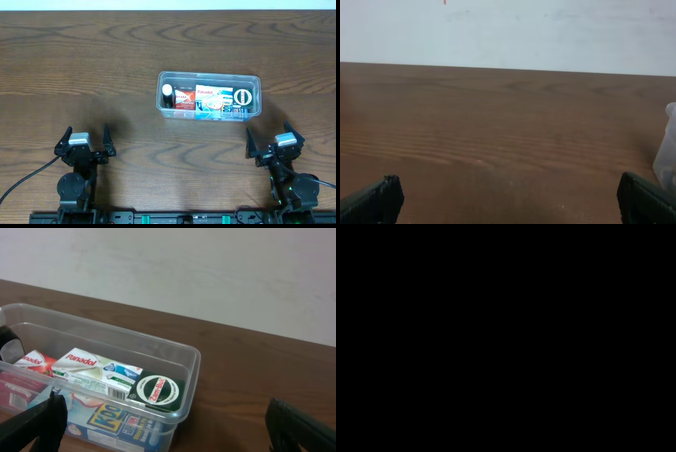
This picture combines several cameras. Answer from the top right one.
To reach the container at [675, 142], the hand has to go right.
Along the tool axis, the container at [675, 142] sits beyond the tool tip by 14.8cm.
